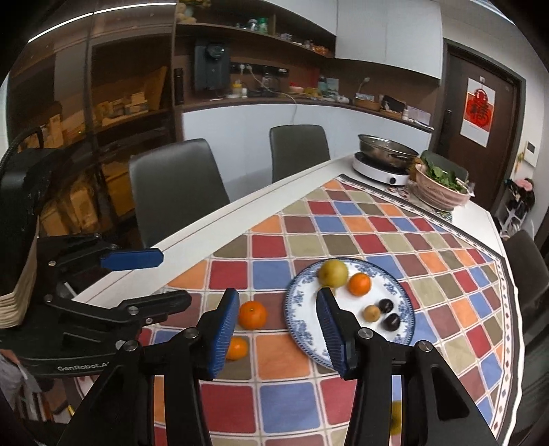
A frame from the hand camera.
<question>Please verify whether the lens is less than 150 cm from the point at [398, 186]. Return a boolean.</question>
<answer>True</answer>
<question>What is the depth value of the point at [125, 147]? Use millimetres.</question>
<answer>Around 873 mm.</answer>
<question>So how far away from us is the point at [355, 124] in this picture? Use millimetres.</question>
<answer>It's about 1680 mm away.</answer>
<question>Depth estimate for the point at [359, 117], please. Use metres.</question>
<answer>I'd say 1.628 m.</answer>
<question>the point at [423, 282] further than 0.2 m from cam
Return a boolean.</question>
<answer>True</answer>
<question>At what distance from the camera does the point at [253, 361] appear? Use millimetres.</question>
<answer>About 243 mm.</answer>
